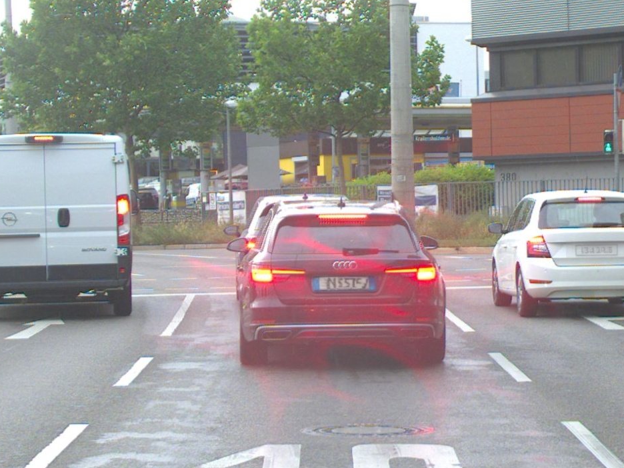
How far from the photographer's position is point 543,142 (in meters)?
76.3

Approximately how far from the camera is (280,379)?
58.8 ft

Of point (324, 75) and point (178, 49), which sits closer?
point (324, 75)

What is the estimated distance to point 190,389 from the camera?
17193 millimetres

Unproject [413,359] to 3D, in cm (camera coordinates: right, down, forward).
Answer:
(89, 108, 1989)

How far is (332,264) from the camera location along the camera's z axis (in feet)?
62.5

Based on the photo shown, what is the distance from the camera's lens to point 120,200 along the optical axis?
90.3 ft

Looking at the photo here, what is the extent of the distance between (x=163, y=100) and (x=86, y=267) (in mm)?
44804

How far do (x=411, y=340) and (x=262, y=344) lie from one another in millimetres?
1289

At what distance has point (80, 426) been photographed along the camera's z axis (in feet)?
47.2

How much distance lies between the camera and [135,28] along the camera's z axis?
70716mm

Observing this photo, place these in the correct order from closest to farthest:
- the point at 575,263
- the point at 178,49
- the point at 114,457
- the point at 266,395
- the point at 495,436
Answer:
1. the point at 114,457
2. the point at 495,436
3. the point at 266,395
4. the point at 575,263
5. the point at 178,49

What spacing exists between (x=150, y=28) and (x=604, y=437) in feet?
184

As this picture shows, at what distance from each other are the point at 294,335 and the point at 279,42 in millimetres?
44287

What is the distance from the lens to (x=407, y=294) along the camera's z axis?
19023mm

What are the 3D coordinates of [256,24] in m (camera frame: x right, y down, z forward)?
(-1.71, -6.38, 70.25)

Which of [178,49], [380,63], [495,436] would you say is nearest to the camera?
[495,436]

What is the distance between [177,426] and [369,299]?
467 centimetres

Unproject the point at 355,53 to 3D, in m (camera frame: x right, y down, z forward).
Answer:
(1.20, -5.01, 63.95)

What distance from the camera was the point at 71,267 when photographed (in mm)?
27542

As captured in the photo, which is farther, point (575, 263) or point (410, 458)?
point (575, 263)

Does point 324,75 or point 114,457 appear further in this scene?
point 324,75

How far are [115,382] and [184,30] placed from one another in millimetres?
50533
